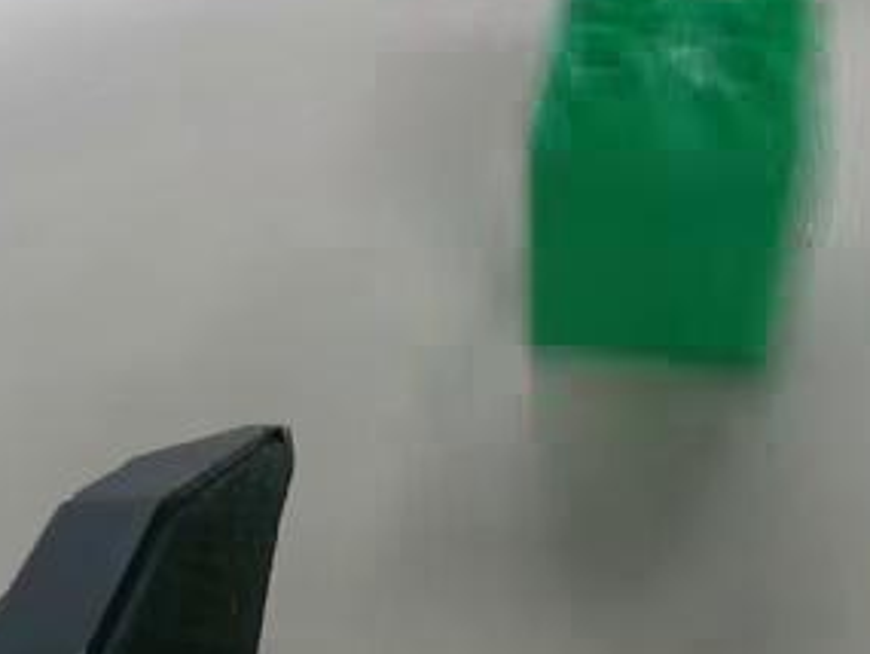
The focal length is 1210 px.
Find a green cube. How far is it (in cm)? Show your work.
Pixel: (682, 90)
Endpoints: (532, 146), (808, 171)
Apparent size = √((808 − 532)² + (171 − 146)²) = 277 px
Actual size ≈ 3.3 cm
Distance from the camera = focal length × actual size / apparent size = 1210 × 3.3 / 277 = 14.4 cm
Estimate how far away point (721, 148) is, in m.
0.141
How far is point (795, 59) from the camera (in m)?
0.149
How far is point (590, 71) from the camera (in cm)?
14.9
